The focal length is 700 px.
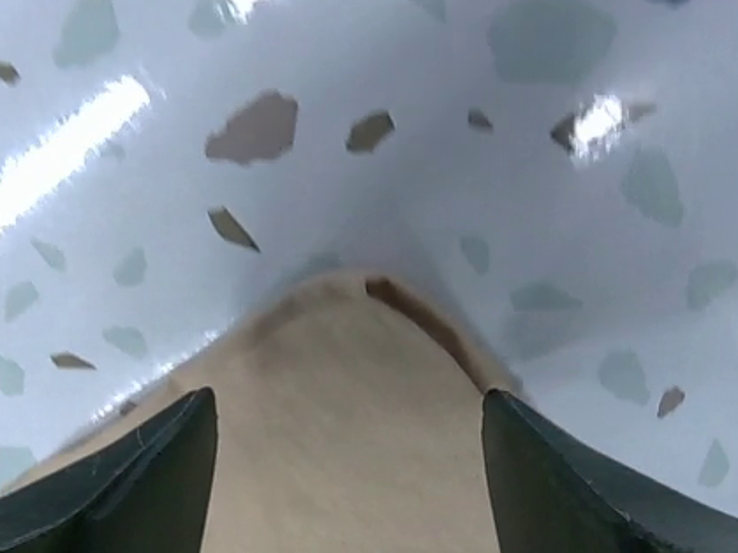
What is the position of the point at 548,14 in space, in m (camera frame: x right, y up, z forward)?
(0.032, 0.046, 0.125)

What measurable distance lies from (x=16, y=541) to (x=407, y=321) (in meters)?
0.099

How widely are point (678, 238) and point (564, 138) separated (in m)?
0.033

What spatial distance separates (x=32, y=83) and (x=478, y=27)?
0.087 metres

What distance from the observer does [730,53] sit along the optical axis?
12.6 centimetres

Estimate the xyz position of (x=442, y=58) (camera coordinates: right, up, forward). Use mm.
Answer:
(13, 40, 130)

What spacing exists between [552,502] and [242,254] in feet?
0.275

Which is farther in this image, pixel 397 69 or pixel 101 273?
pixel 101 273

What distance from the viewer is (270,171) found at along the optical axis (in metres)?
0.142

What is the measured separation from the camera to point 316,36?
0.130 metres

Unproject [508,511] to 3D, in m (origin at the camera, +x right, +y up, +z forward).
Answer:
(0.026, -0.044, 0.128)

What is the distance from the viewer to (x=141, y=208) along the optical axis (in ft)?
0.484

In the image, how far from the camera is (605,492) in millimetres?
89

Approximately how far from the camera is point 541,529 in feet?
0.342

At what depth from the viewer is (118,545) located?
88 millimetres

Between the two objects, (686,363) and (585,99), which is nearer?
(585,99)

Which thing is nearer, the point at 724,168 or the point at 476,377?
the point at 724,168

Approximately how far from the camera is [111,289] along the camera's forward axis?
0.516 feet

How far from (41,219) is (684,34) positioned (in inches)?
5.23

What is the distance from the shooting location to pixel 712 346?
0.153 meters

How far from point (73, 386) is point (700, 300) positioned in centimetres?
14.8
